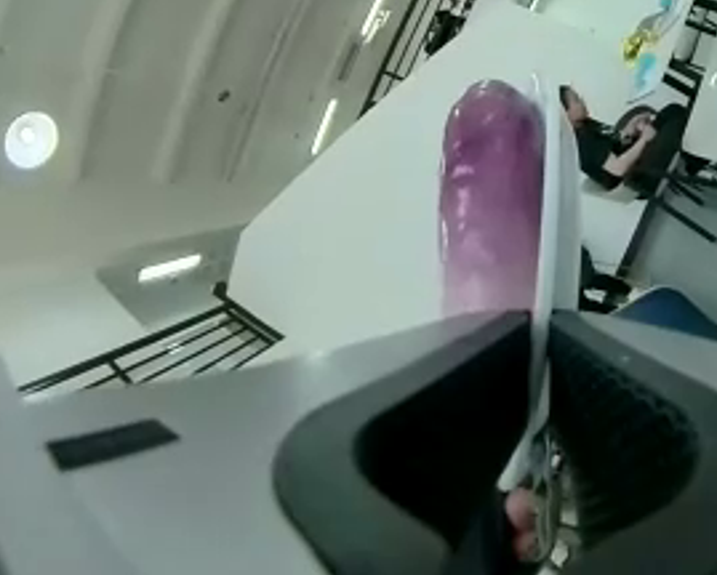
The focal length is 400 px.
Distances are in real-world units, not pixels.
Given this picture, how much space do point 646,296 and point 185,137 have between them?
691.0 centimetres

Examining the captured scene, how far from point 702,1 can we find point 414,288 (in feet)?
10.832

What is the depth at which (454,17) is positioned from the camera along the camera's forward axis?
4543mm

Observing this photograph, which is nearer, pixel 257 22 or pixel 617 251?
pixel 617 251

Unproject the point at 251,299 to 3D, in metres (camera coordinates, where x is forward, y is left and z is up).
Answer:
(5.029, 1.188, -0.156)

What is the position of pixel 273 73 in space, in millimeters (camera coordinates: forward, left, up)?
(6660, 1687, 3456)

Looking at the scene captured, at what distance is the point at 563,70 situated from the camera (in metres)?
2.711

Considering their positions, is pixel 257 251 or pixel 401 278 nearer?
pixel 401 278

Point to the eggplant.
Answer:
[486,200]

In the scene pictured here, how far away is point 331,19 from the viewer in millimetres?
6619

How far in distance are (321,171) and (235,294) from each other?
187.5cm

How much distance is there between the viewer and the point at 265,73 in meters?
6.572

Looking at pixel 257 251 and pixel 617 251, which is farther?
pixel 257 251

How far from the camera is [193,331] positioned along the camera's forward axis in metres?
5.041

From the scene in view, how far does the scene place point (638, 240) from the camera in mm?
2817

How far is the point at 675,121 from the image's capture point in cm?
143.6

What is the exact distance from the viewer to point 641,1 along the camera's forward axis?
3.694 metres

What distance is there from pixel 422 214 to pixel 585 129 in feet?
6.536
